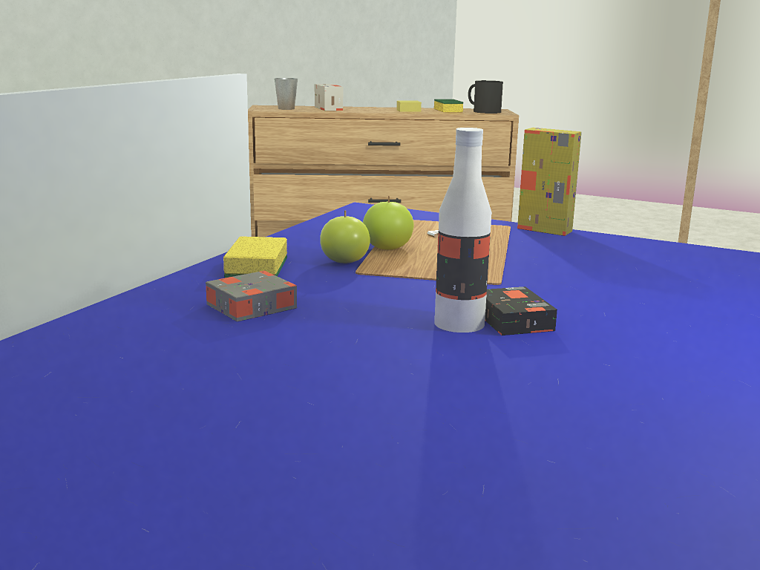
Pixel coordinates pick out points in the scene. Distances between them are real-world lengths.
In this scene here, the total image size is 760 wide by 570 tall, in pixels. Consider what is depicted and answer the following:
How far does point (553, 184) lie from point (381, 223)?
33.3 centimetres

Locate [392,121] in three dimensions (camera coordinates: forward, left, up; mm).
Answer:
(2666, -41, 523)

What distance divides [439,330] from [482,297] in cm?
6.4

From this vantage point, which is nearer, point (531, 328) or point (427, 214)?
point (531, 328)

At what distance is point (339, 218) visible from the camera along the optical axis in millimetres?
1210

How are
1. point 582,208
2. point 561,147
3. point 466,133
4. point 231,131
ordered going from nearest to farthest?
1. point 466,133
2. point 561,147
3. point 231,131
4. point 582,208

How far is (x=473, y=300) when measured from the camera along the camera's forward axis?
37.92 inches

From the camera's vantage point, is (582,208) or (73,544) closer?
(73,544)

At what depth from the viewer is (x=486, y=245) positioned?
95.4cm

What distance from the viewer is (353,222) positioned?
120.2 cm

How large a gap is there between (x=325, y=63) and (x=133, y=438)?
5205 millimetres

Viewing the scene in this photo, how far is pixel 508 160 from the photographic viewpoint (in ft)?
8.934

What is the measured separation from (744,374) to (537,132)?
642 millimetres

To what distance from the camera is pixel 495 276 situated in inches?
46.45

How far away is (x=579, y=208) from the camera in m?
5.327

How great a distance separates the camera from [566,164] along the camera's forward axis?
1386mm

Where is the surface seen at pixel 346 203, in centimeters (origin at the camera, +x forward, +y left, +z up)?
(264.4, 10.5, 25.7)

